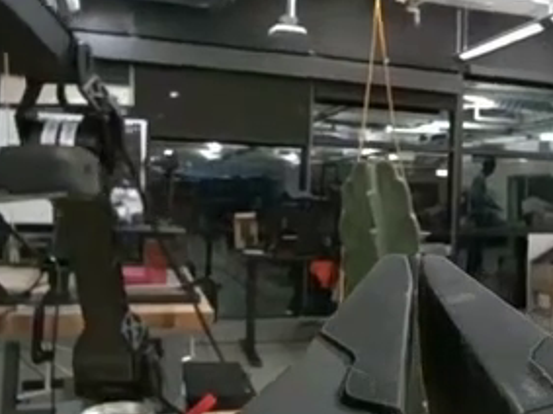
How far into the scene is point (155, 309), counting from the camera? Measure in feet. Estimated at 6.1 ft.
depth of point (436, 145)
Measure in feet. Approximately 18.4 ft.
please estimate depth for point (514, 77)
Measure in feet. Roughly 18.4 ft from the viewpoint.
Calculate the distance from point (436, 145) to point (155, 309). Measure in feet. ~13.9 ft
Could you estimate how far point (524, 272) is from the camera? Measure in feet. It's about 18.4 ft away.
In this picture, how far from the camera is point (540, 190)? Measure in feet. 18.4 ft or so.
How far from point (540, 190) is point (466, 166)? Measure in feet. It comes to 2.4 ft.
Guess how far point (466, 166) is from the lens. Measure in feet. 18.4 ft from the camera.
